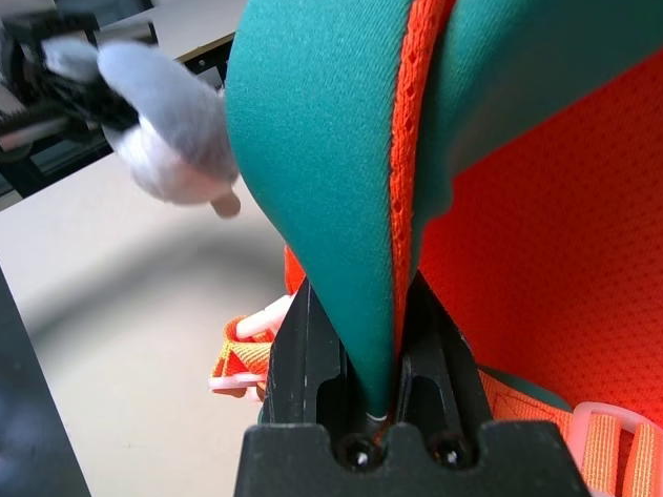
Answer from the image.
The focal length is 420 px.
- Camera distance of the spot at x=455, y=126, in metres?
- 0.072 metres
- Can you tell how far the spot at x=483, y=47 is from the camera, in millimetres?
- 65 millimetres
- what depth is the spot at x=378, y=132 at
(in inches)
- 2.7 inches
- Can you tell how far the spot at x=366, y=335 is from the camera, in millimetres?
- 83 millimetres
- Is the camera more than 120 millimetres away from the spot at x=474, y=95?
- No
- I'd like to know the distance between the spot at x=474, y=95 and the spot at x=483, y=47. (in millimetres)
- 8 millimetres
